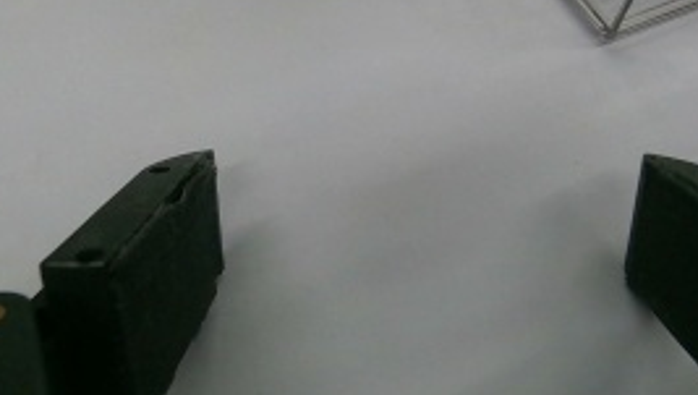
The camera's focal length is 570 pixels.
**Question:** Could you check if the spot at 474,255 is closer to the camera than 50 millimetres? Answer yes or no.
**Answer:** no

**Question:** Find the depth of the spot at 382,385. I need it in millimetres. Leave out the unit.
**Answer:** 98

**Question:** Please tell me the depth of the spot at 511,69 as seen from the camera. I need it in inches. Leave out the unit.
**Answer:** 4.9

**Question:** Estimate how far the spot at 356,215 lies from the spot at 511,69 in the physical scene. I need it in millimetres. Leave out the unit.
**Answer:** 49

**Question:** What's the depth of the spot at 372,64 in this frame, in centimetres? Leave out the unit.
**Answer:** 12.6

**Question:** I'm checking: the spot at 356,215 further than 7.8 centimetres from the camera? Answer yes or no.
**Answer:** yes

